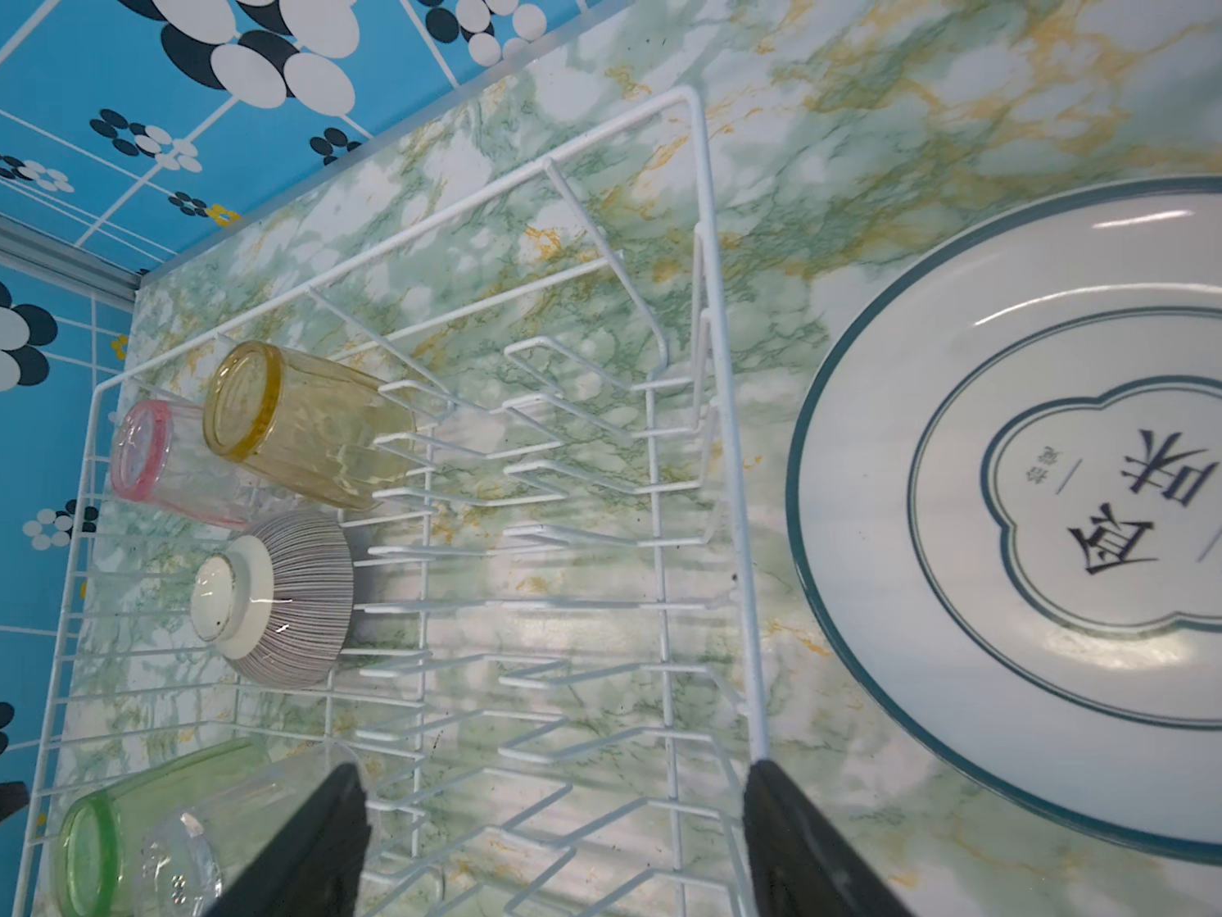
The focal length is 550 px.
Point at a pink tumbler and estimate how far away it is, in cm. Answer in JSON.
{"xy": [166, 473], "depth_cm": 34.2}
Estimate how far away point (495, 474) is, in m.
0.338
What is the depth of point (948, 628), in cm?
18.4
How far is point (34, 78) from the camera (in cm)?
46.6
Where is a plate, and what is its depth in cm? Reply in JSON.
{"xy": [1040, 469], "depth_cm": 17.9}
